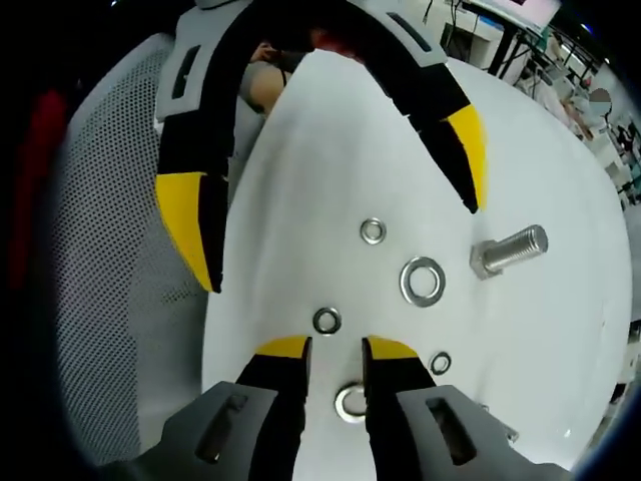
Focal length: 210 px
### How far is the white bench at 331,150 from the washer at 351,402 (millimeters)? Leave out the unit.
203

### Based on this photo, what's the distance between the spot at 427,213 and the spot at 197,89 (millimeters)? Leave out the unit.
165

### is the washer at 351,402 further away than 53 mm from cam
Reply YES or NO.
YES

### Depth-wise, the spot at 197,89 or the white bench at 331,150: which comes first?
spot at 197,89

